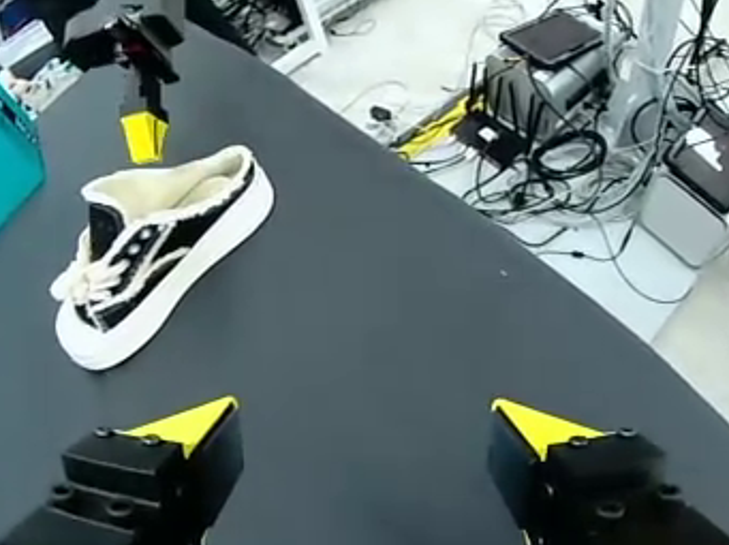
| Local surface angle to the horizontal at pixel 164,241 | 87 degrees |
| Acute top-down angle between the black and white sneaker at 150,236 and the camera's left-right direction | 48 degrees |
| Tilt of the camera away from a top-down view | 29 degrees |
